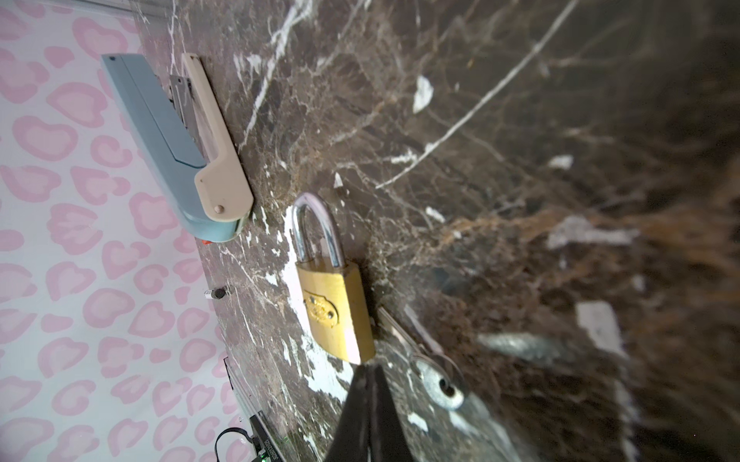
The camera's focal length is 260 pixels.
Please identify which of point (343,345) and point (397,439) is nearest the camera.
point (397,439)

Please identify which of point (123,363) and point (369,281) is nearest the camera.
point (369,281)

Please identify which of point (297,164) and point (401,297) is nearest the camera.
point (401,297)

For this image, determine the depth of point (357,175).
10.5 centimetres

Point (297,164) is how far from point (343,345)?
8.9 centimetres

